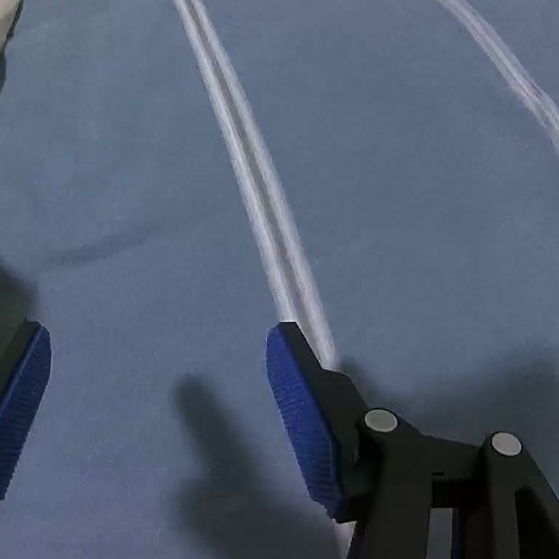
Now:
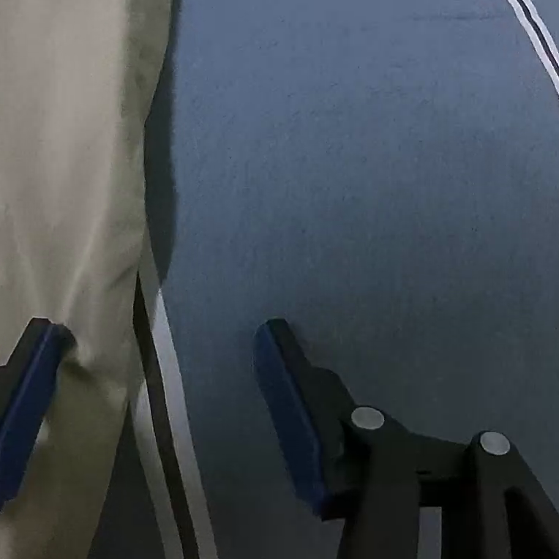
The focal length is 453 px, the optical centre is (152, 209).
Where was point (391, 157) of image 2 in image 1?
out of view
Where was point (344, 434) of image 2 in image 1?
on the gripper
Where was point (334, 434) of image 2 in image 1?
on the gripper
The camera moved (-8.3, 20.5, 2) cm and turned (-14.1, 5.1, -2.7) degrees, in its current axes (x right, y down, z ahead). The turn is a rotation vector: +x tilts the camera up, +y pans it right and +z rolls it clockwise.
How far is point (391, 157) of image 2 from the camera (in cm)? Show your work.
In image 1: out of view, so can't triangulate
Estimated depth ≈ 12.3 cm
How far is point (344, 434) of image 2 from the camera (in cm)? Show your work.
In image 1: it moves with the camera, so can't triangulate
Estimated depth ≈ 6.9 cm
